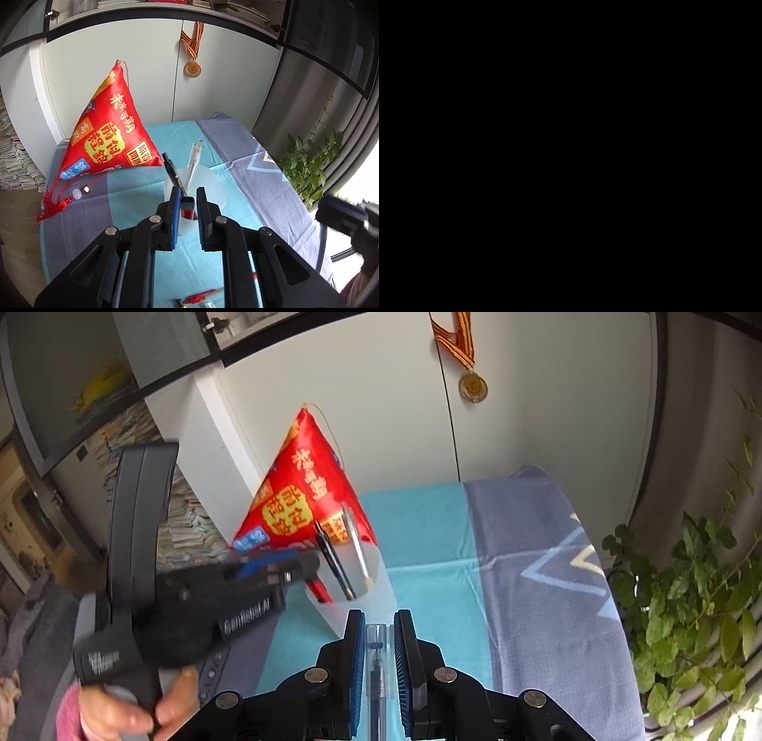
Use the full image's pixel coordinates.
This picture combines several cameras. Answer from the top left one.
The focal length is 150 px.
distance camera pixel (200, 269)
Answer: Estimated at 0.171 metres.
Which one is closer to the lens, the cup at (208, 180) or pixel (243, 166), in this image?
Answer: The cup at (208, 180) is the nearer one.
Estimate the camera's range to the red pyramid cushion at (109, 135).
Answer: The camera is 0.197 metres from the red pyramid cushion at (109, 135).
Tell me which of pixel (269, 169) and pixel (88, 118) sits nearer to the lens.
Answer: Closer: pixel (88, 118)
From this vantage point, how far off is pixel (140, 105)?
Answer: It's roughly 0.536 metres from the lens.
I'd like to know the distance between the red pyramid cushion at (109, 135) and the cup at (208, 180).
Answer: They're about 0.161 metres apart.
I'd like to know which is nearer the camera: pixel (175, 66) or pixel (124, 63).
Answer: Pixel (124, 63) is the nearer one.
